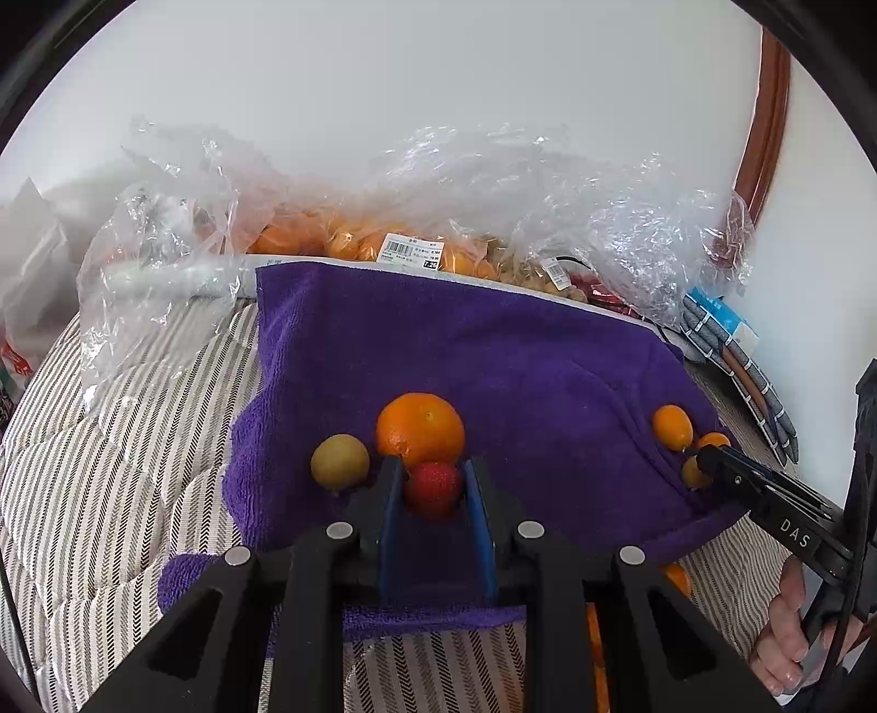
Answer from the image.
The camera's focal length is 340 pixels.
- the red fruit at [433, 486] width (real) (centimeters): 2
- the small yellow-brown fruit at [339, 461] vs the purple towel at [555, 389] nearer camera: small yellow-brown fruit
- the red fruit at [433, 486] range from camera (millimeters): 109
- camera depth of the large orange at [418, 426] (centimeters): 14
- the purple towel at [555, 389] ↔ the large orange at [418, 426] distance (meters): 0.13
